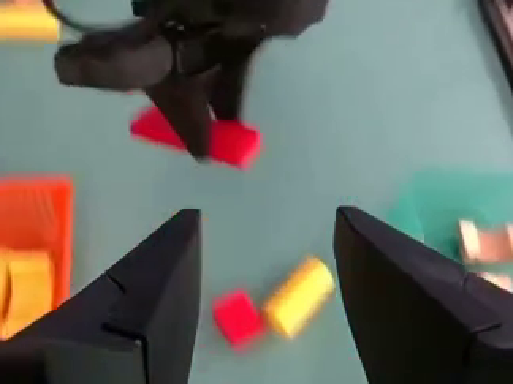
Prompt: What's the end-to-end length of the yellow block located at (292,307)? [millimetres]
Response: close to 66mm

